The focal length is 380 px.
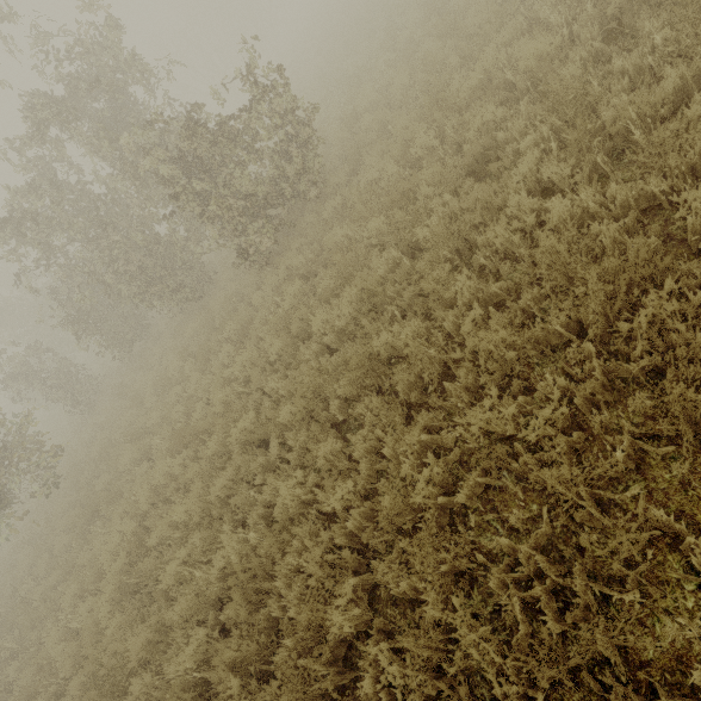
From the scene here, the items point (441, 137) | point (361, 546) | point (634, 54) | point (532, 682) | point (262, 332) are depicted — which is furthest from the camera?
point (262, 332)

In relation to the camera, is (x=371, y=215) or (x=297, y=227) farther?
(x=297, y=227)

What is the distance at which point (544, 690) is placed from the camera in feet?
8.55

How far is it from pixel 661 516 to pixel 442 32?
35.9 ft

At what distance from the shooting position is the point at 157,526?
695 centimetres

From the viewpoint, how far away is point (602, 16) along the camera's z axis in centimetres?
565

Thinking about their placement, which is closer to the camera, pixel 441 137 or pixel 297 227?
pixel 441 137

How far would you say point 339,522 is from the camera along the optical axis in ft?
15.2

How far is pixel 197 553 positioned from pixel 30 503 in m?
15.7

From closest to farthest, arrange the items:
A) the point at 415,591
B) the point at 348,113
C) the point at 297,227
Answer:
the point at 415,591 → the point at 297,227 → the point at 348,113

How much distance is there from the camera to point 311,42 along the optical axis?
2814 cm

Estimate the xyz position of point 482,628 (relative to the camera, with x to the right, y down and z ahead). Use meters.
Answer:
(0.89, 1.89, 2.55)

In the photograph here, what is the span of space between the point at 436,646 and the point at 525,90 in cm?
740

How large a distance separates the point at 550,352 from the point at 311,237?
6.60m

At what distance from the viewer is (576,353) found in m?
3.54

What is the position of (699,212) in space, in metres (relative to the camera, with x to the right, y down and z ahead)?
(2.87, -1.13, 3.18)

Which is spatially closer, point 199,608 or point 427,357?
point 427,357

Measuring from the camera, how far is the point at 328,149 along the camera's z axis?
40.1ft

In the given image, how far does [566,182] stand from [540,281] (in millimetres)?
1525

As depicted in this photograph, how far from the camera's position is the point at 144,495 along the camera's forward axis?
791cm

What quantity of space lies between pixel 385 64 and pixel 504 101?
6.18 metres

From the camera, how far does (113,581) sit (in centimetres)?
678

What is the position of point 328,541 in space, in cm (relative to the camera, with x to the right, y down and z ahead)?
(-24, 207, 408)
